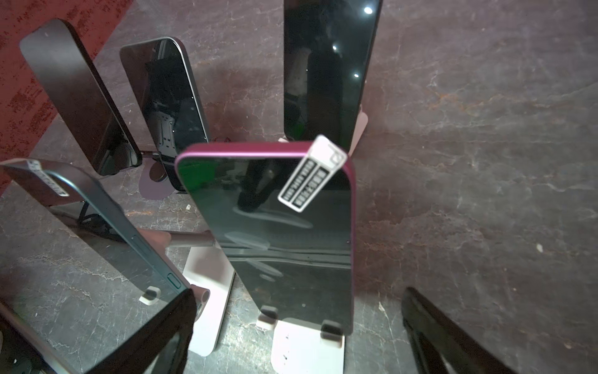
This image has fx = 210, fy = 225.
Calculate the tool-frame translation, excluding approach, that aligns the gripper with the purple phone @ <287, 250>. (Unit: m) Getting the TCP in line with the purple phone @ <287, 250> takes 0.004 meters left and 0.017 meters up.
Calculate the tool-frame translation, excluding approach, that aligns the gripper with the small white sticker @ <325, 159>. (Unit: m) Getting the TCP in line with the small white sticker @ <325, 159> takes 0.008 meters right and 0.066 meters up.
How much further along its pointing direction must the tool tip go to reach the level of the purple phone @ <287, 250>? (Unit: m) Moving straight along its axis, the tool tip reaches the level of the purple phone @ <287, 250> after 0.014 meters.
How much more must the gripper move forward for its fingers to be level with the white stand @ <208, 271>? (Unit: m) The along-axis distance from the fingertips to the white stand @ <208, 271> works out to 0.113 meters.
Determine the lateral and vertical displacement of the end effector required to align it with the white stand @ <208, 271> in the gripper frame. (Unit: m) To center the white stand @ <208, 271> on the tool axis, the gripper moves 0.102 meters left and 0.108 meters down.
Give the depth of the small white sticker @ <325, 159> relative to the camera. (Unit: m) The picture puts the small white sticker @ <325, 159> at a depth of 0.063 meters.
